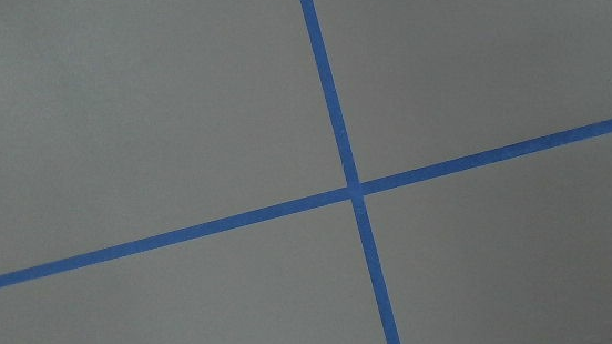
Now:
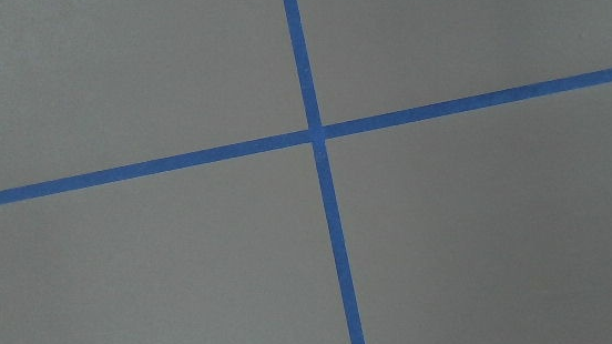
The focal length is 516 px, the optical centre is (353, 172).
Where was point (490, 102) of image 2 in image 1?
[522, 151]
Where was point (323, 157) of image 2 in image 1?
[362, 212]
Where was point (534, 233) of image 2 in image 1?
[574, 278]
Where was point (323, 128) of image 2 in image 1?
[361, 185]
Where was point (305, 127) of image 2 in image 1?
[344, 185]
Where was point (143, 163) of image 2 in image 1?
[197, 226]
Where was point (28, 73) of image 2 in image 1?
[92, 149]
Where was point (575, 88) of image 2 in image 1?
[607, 132]
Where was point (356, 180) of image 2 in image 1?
[395, 233]
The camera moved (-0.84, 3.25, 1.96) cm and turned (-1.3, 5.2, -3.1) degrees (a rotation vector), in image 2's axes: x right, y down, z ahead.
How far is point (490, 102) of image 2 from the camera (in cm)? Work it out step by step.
Same point in image 1: (522, 151)
Lens distortion: small
Corrected for the turn = (522, 151) rotated by (1.3, -5.2, 3.1) degrees = (473, 148)
Disparity in y = 148 - 102 = 46 px
Pixels from centre = 148 - 172 = -24 px
Depth = (focal length * move down - pixels from centre * move ahead) / disparity = (516 * 3.25 - (-24) * 1.96) / 46 = (1677 - (-47.04)) / 46 = 1724.04 / 46 = 37.5 cm
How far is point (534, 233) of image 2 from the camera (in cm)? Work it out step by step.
Same point in image 1: (574, 278)
Lens distortion: small
Corrected for the turn = (574, 278) rotated by (1.3, -5.2, 3.1) degrees = (514, 273)
Disparity in y = 273 - 233 = 40 px
Pixels from centre = 273 - 172 = 101 px
Depth = (focal length * move down - pixels from centre * move ahead) / disparity = (516 * 3.25 - 101 * 1.96) / 40 = (1677 - 197.96) / 40 = 1479.04 / 40 = 37.0 cm
